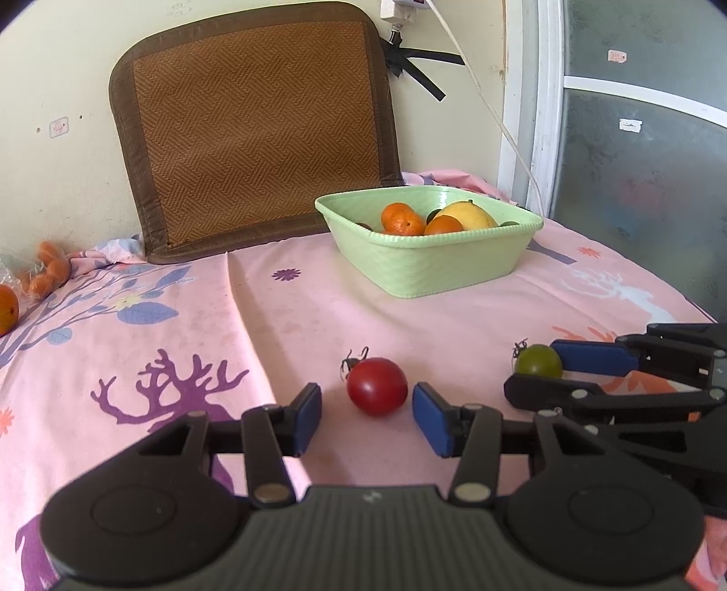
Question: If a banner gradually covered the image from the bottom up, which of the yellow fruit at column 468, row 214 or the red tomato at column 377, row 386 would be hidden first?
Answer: the red tomato

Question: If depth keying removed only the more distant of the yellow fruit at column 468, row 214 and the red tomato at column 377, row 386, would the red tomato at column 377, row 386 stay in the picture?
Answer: yes

